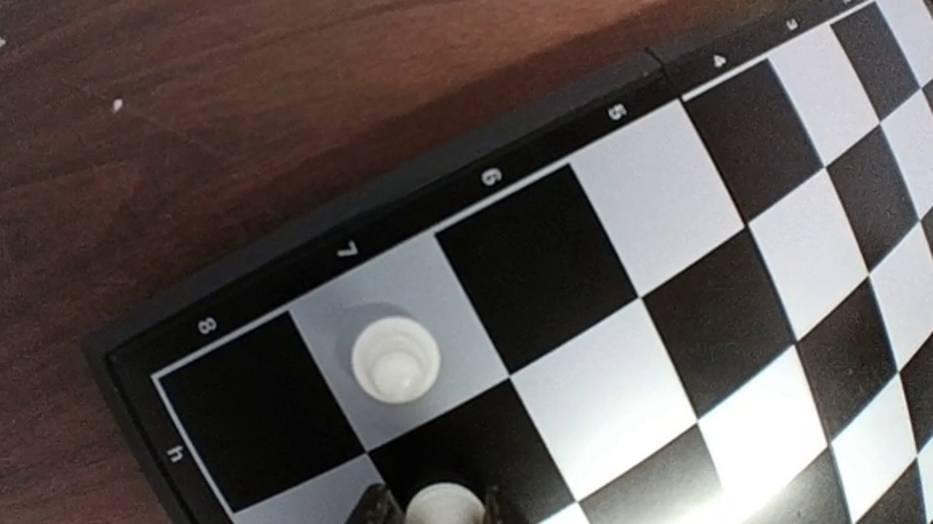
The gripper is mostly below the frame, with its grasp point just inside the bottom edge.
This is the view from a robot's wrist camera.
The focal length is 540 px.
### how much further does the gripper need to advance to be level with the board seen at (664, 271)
3.1 cm

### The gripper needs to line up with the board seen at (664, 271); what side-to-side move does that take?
4.7 cm to the right

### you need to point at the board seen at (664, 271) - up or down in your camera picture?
up

